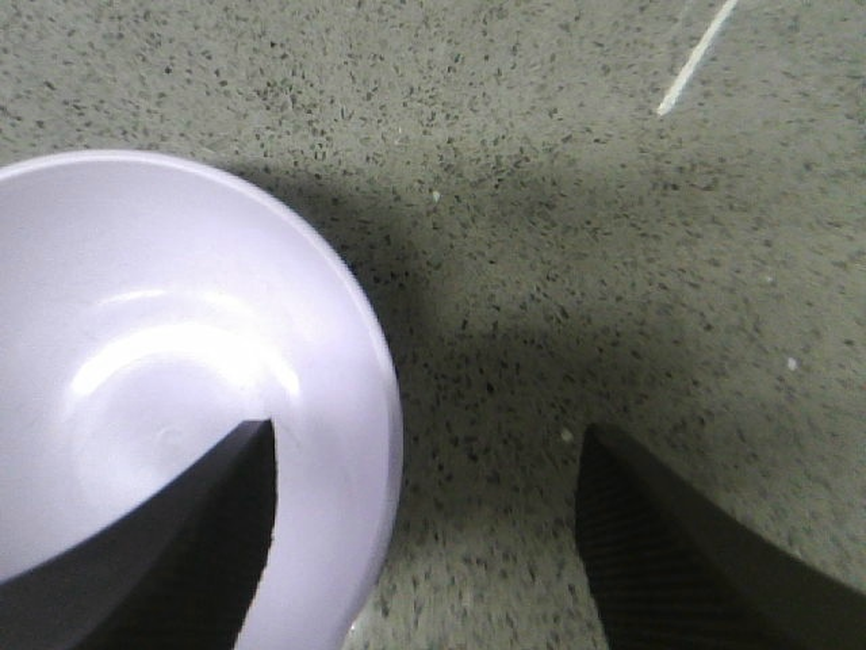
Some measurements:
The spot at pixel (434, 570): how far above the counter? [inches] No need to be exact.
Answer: It's 0 inches up.
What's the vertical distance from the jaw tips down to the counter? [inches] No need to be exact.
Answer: I'd estimate 3 inches.
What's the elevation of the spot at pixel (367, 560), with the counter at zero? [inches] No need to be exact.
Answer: It's 2 inches up.
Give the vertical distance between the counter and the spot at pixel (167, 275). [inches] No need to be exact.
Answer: Its height is 1 inch.
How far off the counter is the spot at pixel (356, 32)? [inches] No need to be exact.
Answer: Its height is 0 inches.
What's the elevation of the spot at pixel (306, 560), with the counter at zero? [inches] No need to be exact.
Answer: Its height is 1 inch.
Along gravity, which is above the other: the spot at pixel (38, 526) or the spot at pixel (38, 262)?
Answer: It's the spot at pixel (38, 262).
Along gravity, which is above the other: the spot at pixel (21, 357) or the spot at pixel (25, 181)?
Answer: The spot at pixel (25, 181) is higher.
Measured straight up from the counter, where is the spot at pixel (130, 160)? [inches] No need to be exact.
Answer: Its height is 2 inches.
